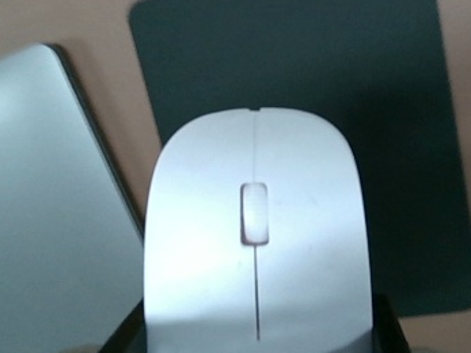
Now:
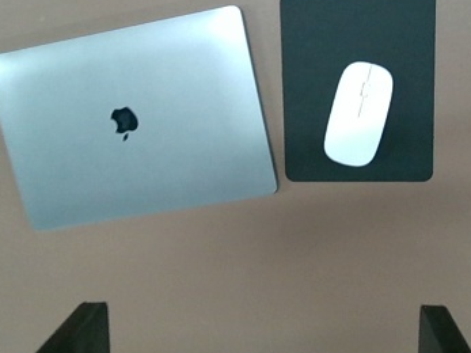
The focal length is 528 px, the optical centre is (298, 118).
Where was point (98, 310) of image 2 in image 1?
on the gripper
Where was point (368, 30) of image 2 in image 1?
[305, 43]
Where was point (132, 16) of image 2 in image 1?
out of view
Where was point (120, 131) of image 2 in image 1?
out of view
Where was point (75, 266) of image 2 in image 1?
out of view
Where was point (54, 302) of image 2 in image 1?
out of view
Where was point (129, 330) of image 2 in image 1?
out of view
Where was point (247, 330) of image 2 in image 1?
out of view
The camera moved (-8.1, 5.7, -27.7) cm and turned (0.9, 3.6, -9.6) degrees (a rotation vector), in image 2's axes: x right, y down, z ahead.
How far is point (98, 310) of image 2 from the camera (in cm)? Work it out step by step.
In image 1: it moves with the camera, so can't triangulate
Depth by eye ~ 14.8 cm
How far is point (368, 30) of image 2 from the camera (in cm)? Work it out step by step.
In image 1: (305, 43)
Lens distortion: small
Corrected for the turn = (305, 43) rotated by (-0.9, -3.6, 9.6) degrees = (284, 51)
Parallax in x = 284 - 368 = -84 px
Pixels from centre = 284 - 298 = -14 px
Depth = (focal length * move right - pixels from centre * move ahead) / parallax = (528 * (-8.1) - (-14) * (-27.7)) / (-84) = (-4276.8 - 387.8) / (-84) = -4664.6 / (-84) = 55.5 cm
